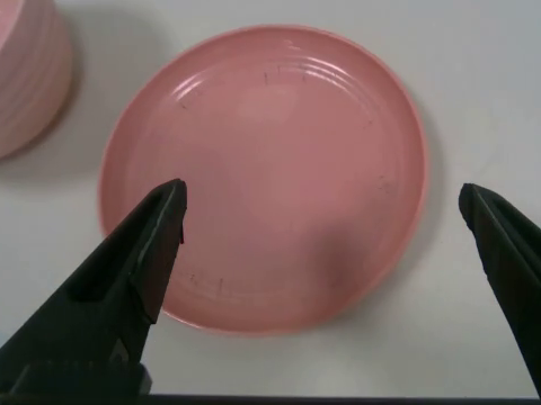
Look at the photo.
deeper of pixel <148, 278> and pixel <422, 84> = pixel <422, 84>
pixel <529, 165> distance from viewpoint = 20.6 cm
pixel <195, 323> z-depth = 18.8 cm
pixel <520, 325> depth from viewpoint = 8.6 cm
